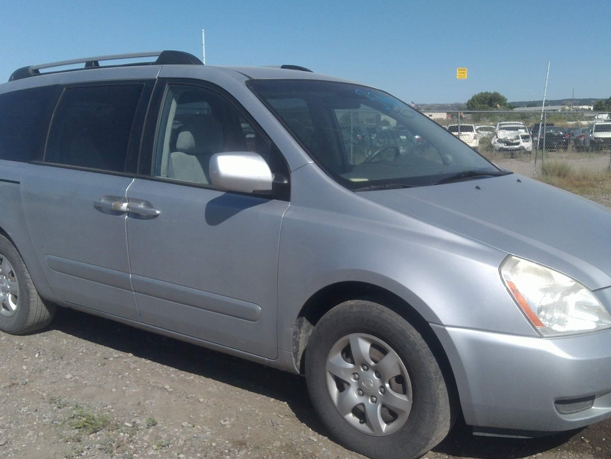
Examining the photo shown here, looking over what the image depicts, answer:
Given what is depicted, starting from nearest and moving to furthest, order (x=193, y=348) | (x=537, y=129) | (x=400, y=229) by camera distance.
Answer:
1. (x=400, y=229)
2. (x=193, y=348)
3. (x=537, y=129)

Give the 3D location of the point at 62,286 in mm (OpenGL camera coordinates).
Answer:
(-1614, -386, -4700)

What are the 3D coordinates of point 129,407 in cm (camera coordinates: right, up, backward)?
(-101, -103, -400)

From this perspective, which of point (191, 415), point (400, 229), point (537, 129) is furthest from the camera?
point (537, 129)

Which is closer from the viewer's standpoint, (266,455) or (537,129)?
(266,455)

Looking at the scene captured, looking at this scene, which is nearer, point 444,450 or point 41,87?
point 444,450

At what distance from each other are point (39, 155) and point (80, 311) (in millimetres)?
1089

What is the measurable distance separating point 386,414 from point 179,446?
110cm

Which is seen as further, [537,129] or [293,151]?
[537,129]

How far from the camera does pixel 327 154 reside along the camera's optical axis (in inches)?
144

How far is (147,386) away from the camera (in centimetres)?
430

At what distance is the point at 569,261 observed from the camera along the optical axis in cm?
301

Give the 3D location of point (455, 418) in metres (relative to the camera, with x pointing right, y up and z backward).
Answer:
(0.70, -0.88, -3.16)

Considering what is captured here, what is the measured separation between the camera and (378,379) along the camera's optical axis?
3228 millimetres

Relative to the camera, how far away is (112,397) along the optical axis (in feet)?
13.6

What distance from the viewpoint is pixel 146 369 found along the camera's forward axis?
460 centimetres

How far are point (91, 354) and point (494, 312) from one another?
3115 millimetres

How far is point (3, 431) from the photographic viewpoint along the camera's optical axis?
3.76m

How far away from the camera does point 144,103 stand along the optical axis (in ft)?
14.0

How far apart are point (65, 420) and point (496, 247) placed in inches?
99.5

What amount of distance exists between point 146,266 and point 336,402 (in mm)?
1429

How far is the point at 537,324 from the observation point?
2845mm

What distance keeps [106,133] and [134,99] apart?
0.97 feet
